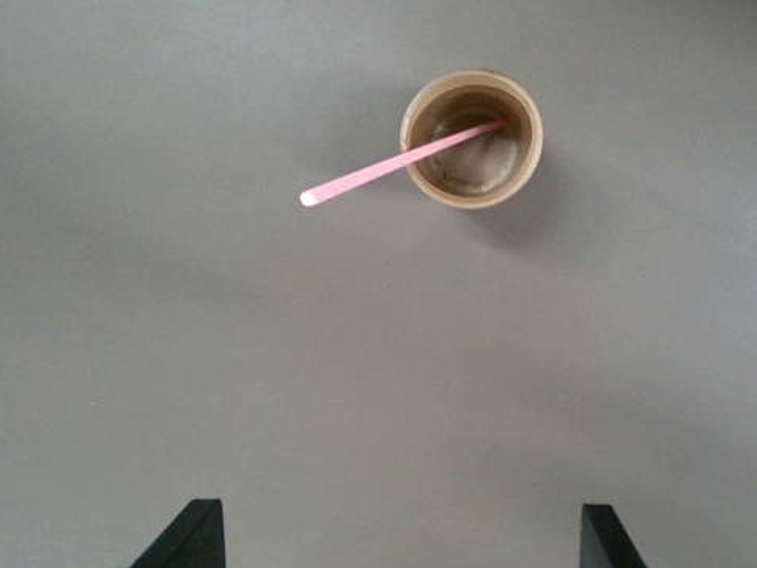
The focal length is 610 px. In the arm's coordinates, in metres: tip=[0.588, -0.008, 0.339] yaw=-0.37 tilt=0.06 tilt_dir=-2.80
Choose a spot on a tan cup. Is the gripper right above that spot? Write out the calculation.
Tan cup: at (472, 175)
Going straight down, the gripper lands at: (447, 305)
Offset right in the picture ≈ 0.021 m
Offset up in the picture ≈ 0.104 m
Picture right, in the arm's axes = (cos(yaw), sin(yaw)) = (cos(-0.37), sin(-0.37)) = (0.932, -0.362)
Picture up, in the arm's axes = (-sin(yaw), cos(yaw)) = (0.362, 0.932)
Move = offset right · picture right + offset up · picture up = 0.021 · (0.932, -0.362) + 0.104 · (0.362, 0.932) = (0.057, 0.089) m
Target = tip + move = (0.588, -0.008) + (0.057, 0.089) = (0.645, 0.081) m
Distance to move = √(0.057² + 0.089²) = 0.106 m
Lined up (within 0.02 m)? 0.106 ≥ 0.02, so no
